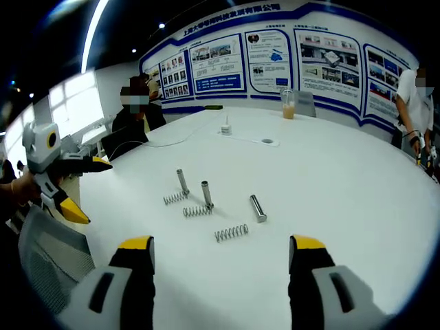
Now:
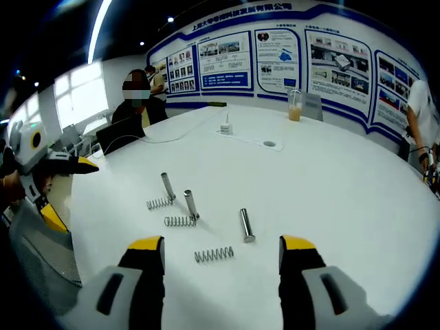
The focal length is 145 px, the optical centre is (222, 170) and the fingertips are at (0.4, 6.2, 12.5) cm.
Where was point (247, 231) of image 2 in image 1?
[259, 212]
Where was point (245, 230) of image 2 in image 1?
[257, 212]
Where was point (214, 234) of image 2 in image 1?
[228, 218]
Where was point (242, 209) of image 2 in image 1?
[251, 195]
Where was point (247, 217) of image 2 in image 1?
[257, 202]
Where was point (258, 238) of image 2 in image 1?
[269, 219]
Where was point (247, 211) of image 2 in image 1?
[256, 197]
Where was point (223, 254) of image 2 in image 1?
[239, 231]
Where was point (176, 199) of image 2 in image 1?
[190, 193]
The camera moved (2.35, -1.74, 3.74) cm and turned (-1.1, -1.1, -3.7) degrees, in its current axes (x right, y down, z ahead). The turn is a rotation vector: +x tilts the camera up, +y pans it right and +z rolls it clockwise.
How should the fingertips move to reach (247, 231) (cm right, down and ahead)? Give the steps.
Match in image 1: (259, 212)
Lens distortion: too large to triangulate
Estimated depth ≈ 19.2 cm
Right of the camera ≈ 3.6 cm
Down from the camera ≈ 8.8 cm
From the fingertips = (right, down, depth) - fingertips = (3.6, 8.8, 19.2) - (0.4, 6.2, 12.5) = (3.2, 2.6, 6.7) cm
Between the fingers? no
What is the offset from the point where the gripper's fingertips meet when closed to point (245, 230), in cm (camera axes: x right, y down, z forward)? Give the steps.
Match in image 1: (257, 212)
Lens distortion: too large to triangulate
Estimated depth ≈ 19.5 cm
Right of the camera ≈ 3.4 cm
Down from the camera ≈ 8.8 cm
From the fingertips = (right, down, depth) - fingertips = (3.4, 8.8, 19.5) - (0.4, 6.2, 12.5) = (3.0, 2.6, 7.0) cm
Between the fingers? no
